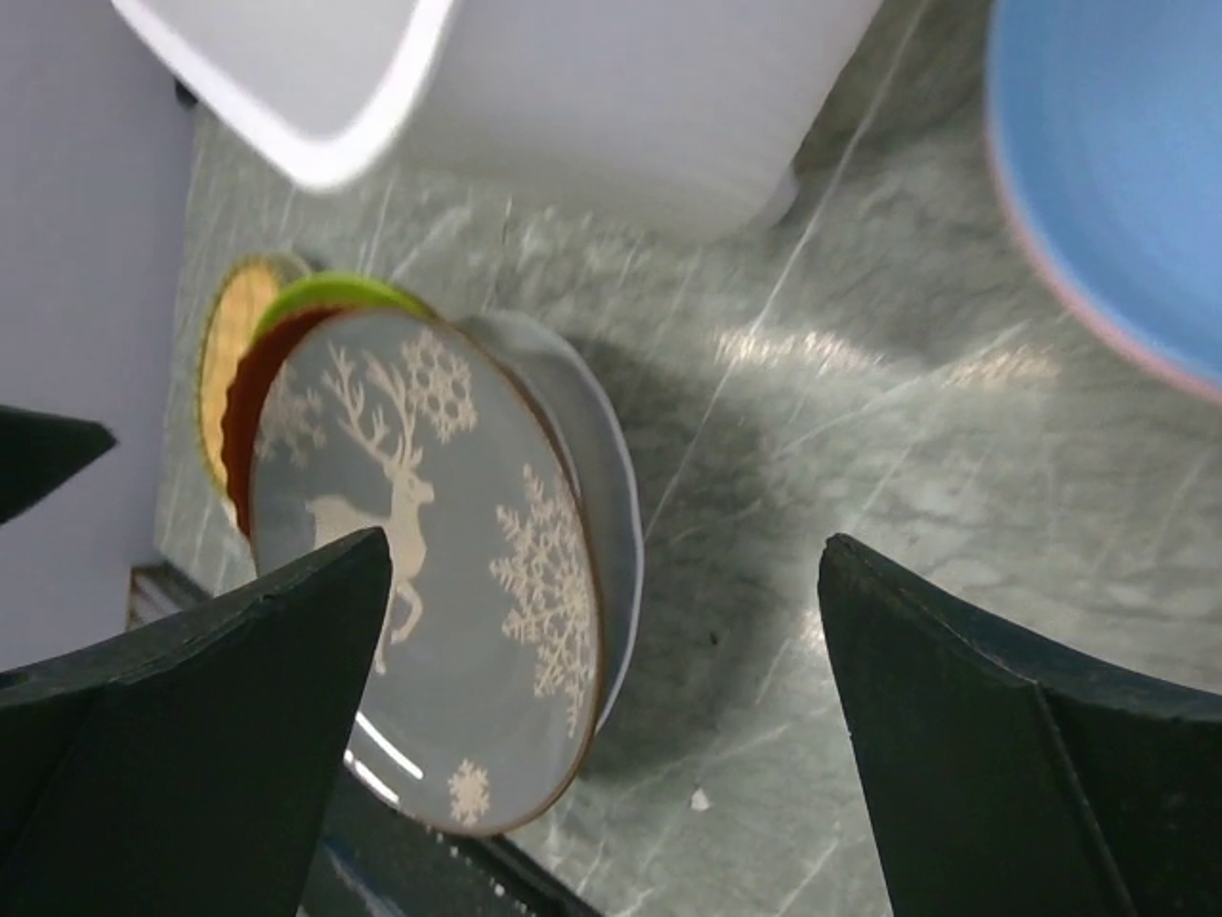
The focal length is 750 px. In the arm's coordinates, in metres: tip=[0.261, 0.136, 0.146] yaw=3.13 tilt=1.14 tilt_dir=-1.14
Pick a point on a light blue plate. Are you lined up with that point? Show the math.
Light blue plate: pixel (1104, 86)
Spot straight below the gripper: (892, 536)
Error right in the picture ≈ 0.070 m
Error up in the picture ≈ 0.121 m
Picture right, in the arm's axes = (cos(yaw), sin(yaw)) = (cos(3.13), sin(3.13)) = (-1.000, 0.012)
Picture up, in the arm's axes = (-sin(yaw), cos(yaw)) = (-0.012, -1.000)
Move = error right × picture right + error up × picture up = 0.070 × (-1.000, 0.012) + 0.121 × (-0.012, -1.000) = (-0.071, -0.120) m
Target = tip + move = (0.261, 0.136) + (-0.071, -0.120) = (0.190, 0.016) m
Length of the move = √((-0.071)² + (-0.120)²) = 0.139 m
Lined up (within 0.02 m)? 0.139 ≥ 0.02, so no
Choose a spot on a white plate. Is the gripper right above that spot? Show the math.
White plate: pixel (531, 352)
Spot straight below the gripper: (892, 536)
Error right in the picture ≈ -0.129 m
Error up in the picture ≈ 0.073 m
Picture right, in the arm's axes = (cos(yaw), sin(yaw)) = (cos(3.13), sin(3.13)) = (-1.000, 0.012)
Picture up, in the arm's axes = (-sin(yaw), cos(yaw)) = (-0.012, -1.000)
Move = error right × picture right + error up × picture up = -0.129 × (-1.000, 0.012) + 0.073 × (-0.012, -1.000) = (0.128, -0.075) m
Target = tip + move = (0.261, 0.136) + (0.128, -0.075) = (0.389, 0.061) m
Length of the move = √(0.128² + (-0.075)²) = 0.148 m
Lined up (within 0.02 m)? 0.148 ≥ 0.02, so no
